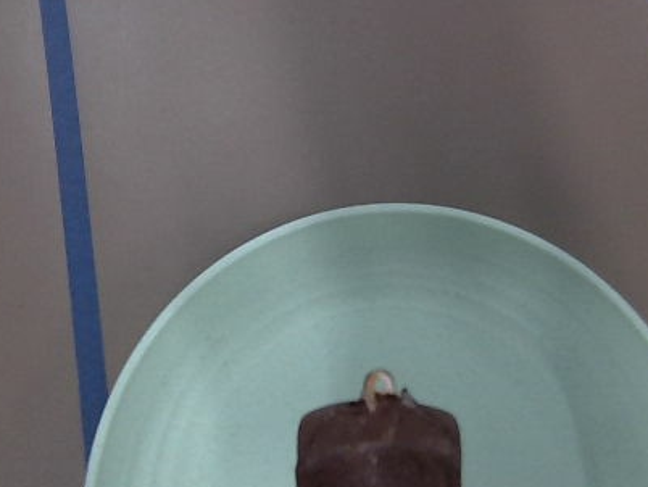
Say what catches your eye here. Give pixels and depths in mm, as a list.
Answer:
- dark reddish-brown bun (379,471): 146 mm
- pale green plate (537,323): 262 mm

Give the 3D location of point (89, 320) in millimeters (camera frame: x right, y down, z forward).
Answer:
(-83, 27, 263)

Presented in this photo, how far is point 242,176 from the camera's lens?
28.1 cm

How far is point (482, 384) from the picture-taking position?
0.259 meters

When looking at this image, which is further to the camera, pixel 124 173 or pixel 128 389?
pixel 124 173

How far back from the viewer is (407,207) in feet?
0.825

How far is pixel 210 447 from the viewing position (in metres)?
0.248

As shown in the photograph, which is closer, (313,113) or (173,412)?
(173,412)

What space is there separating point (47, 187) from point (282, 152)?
0.288 feet

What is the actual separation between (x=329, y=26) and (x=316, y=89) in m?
0.028

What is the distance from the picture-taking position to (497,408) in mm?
257

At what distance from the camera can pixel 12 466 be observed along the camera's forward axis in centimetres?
24.8

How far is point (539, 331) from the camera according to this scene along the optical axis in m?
0.262

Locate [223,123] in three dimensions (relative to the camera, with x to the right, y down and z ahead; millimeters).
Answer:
(-38, -45, 286)

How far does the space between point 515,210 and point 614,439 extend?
3.52 inches

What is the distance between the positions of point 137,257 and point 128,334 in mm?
28

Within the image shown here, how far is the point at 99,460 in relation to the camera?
0.225 m

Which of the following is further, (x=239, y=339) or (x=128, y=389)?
(x=239, y=339)
